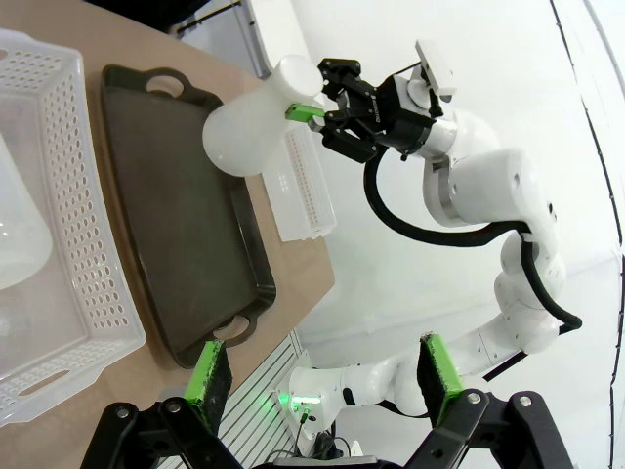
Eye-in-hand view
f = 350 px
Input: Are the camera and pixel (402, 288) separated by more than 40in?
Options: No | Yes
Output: Yes
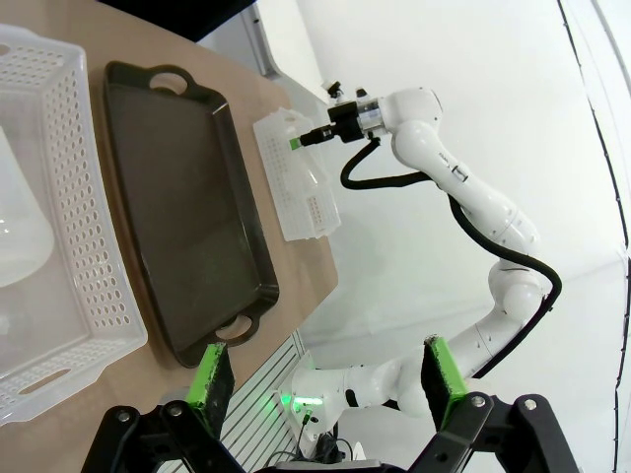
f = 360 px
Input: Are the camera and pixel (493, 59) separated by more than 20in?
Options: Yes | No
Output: Yes
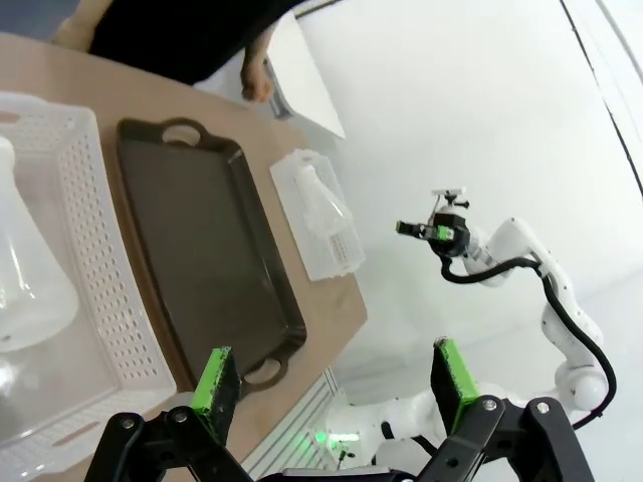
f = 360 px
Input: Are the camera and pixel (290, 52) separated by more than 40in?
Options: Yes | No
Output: Yes
